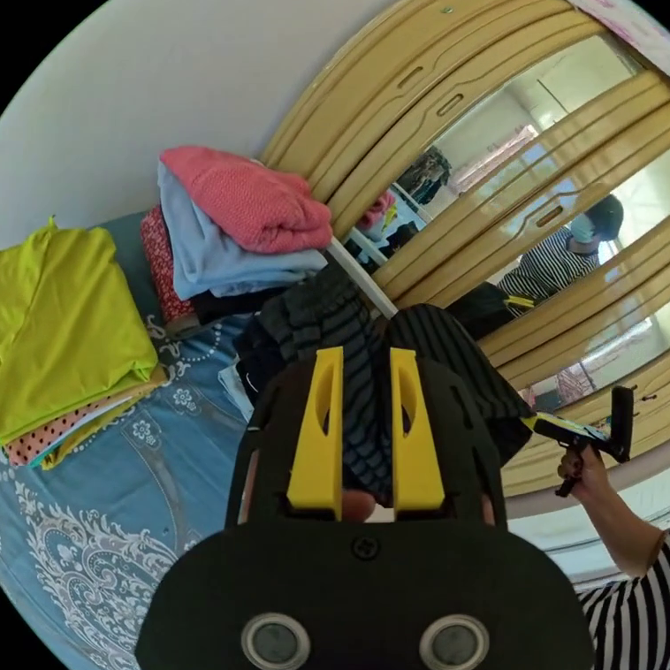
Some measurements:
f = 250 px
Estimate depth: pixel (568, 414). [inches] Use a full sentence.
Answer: The depth of pixel (568, 414) is 21.1 in.
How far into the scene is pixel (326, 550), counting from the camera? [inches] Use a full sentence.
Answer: Seen from the camera, pixel (326, 550) lies at a depth of 1.7 in.
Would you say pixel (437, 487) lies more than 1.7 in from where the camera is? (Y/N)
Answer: Y
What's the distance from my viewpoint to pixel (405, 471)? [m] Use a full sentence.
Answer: Pixel (405, 471) appears at a camera distance of 0.064 m.
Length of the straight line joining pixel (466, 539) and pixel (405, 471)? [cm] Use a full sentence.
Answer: The estimated distance from pixel (405, 471) to pixel (466, 539) is 2.7 cm.
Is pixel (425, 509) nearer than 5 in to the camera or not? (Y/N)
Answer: Y
